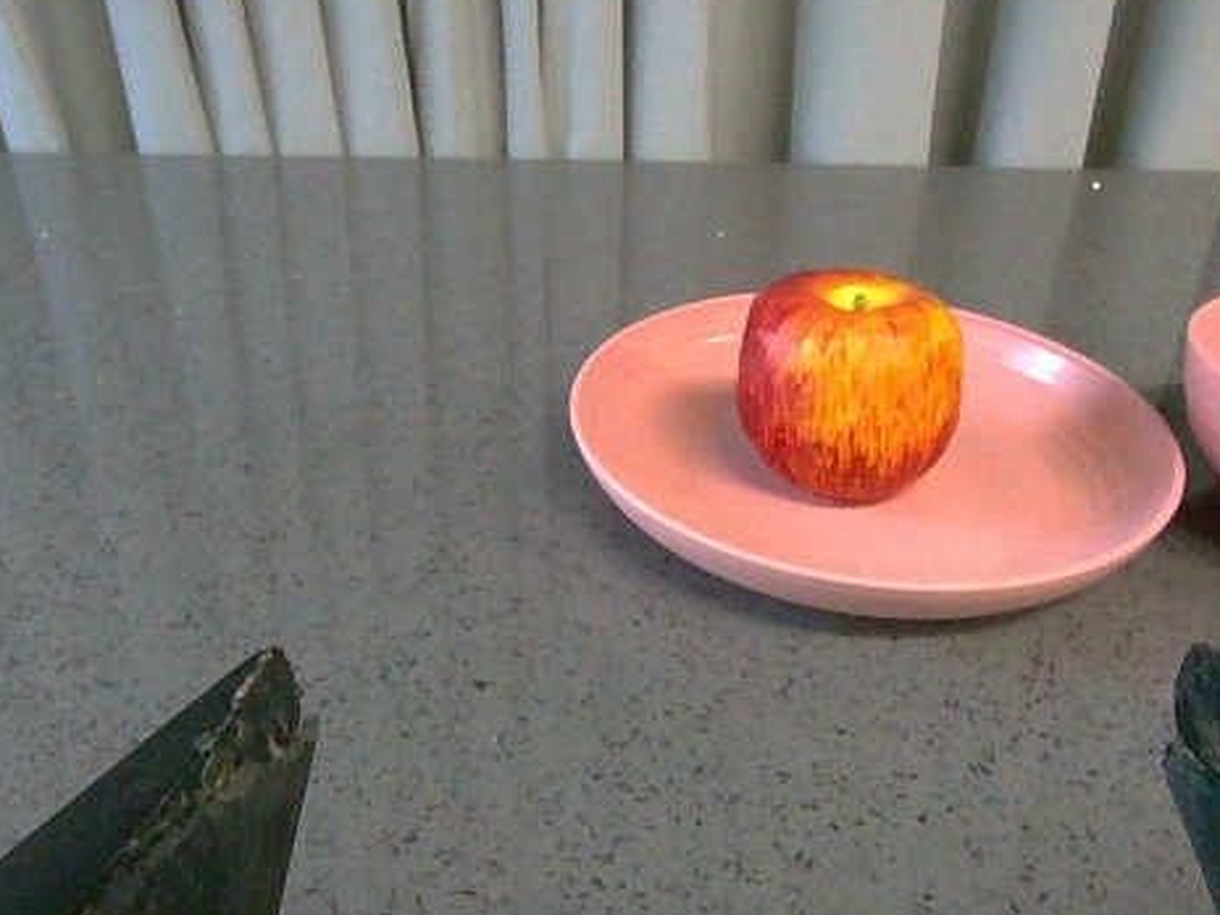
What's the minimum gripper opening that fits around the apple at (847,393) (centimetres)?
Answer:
Roughly 6.6 cm.
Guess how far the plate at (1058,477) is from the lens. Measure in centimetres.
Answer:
It's 34.8 cm away.
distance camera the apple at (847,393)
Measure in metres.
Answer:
Around 0.301 m.
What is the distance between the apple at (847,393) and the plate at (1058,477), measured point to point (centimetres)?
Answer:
Around 9.6 cm, point to point.
